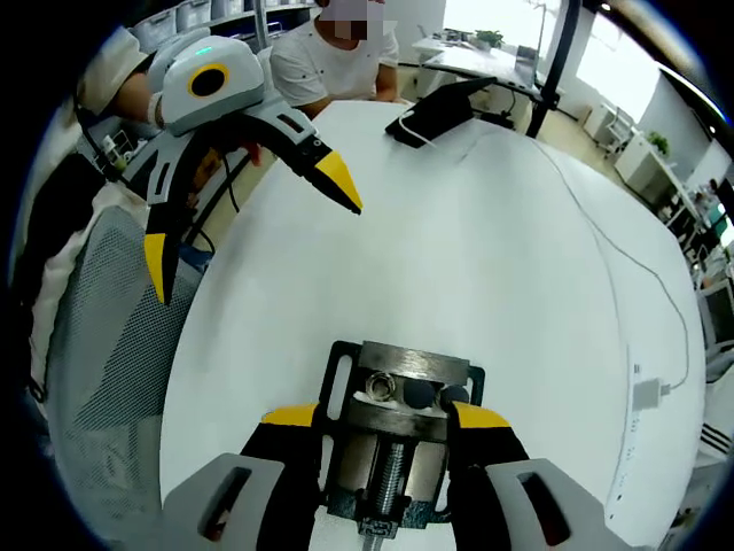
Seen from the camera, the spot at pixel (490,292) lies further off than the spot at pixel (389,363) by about 7 centimetres.
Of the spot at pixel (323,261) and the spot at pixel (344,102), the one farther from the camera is the spot at pixel (344,102).
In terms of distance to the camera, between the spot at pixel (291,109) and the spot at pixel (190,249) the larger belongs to the spot at pixel (190,249).
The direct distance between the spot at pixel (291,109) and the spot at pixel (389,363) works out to 20 centimetres.
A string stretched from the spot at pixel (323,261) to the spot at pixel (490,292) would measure 17 centimetres.
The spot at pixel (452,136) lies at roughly 36 centimetres from the camera.
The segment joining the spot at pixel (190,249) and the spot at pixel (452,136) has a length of 50 centimetres.
